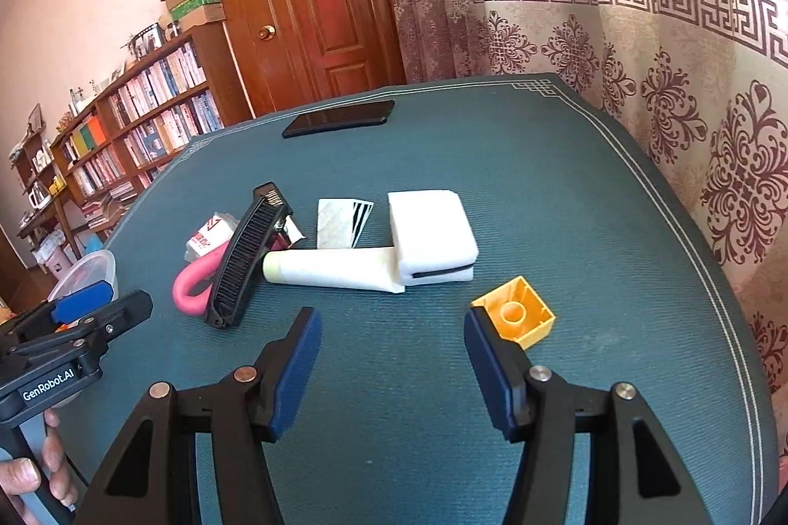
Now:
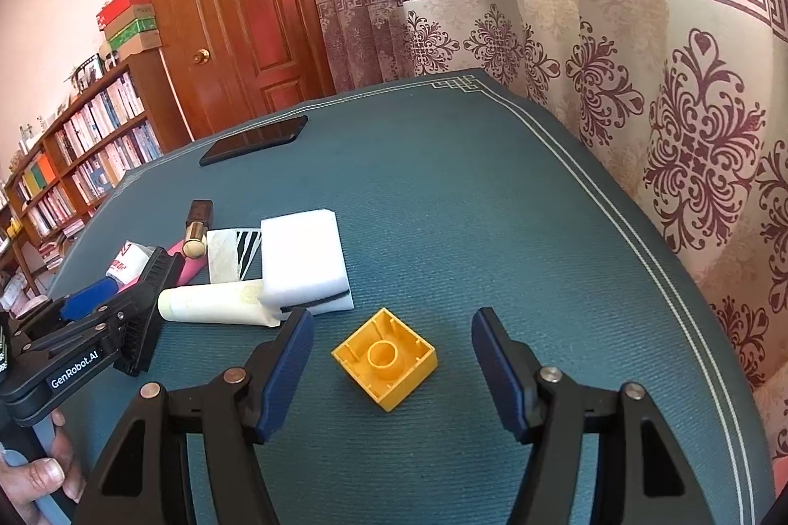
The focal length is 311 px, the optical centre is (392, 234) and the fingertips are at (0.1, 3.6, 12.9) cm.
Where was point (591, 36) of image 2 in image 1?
[669, 66]
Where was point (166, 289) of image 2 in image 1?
[271, 251]
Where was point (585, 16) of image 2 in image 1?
[665, 47]
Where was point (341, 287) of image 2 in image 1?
[469, 260]
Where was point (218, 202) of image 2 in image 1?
[305, 175]
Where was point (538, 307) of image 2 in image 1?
[617, 296]
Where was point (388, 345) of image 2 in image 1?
[518, 307]
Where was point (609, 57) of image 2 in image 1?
[682, 87]
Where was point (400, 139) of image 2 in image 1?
[492, 134]
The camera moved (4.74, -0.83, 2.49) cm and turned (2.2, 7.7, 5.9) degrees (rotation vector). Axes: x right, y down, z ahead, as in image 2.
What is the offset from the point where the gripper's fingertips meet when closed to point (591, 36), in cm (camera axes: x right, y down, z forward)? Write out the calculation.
In image 1: (669, 66)
Lens distortion: too large to triangulate
Depth by eye ≈ 17.2 cm
Right of the camera ≈ 16.0 cm
Down from the camera ≈ -15.8 cm
Offset = (right, down, depth) - fingertips = (16.0, -15.8, 17.2) - (0.1, 3.6, 12.9) = (15.9, -19.4, 4.3) cm
Between the fingers? no
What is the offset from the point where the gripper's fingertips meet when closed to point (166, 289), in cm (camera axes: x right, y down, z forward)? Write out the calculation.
In image 1: (271, 251)
Lens distortion: too large to triangulate
Depth by eye ≈ 17.7 cm
Right of the camera ≈ -16.2 cm
Down from the camera ≈ 4.0 cm
Offset = (right, down, depth) - fingertips = (-16.2, 4.0, 17.7) - (0.1, 3.6, 12.9) = (-16.3, 0.4, 4.8) cm
Between the fingers? no
